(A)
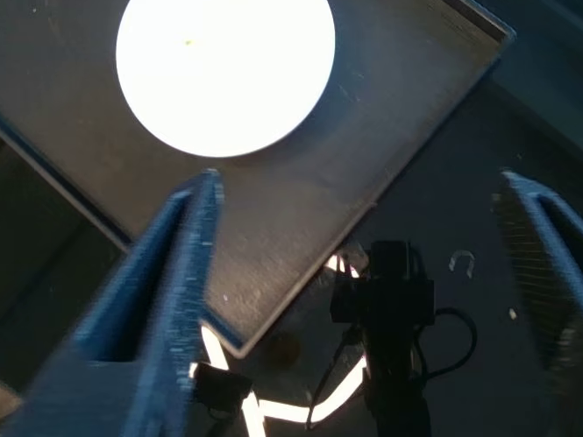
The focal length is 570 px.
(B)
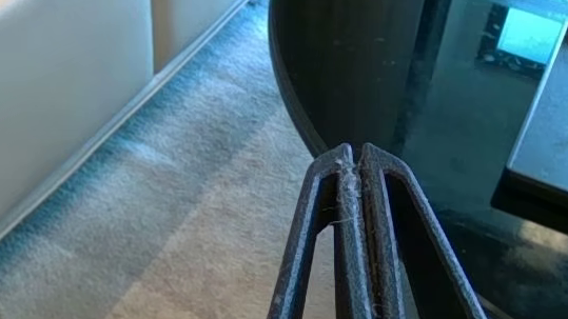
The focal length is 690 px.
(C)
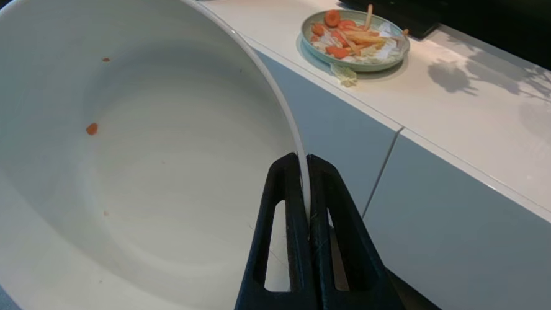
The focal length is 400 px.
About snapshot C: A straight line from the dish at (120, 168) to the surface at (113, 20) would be seven centimetres long.
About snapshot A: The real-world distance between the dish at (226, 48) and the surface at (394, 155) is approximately twelve centimetres.
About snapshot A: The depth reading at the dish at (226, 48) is thirty-two centimetres.
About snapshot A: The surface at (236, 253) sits thirty-five centimetres from the camera.
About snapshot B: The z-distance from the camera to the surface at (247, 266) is one hundred three centimetres.
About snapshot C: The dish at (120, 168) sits eighteen centimetres from the camera.
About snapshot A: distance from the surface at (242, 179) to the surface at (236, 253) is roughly five centimetres
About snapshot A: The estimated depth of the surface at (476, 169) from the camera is thirty-four centimetres.
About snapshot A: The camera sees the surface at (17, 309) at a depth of thirty-seven centimetres.
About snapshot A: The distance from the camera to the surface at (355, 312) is thirty-four centimetres.
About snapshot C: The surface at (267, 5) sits eighty-five centimetres from the camera.
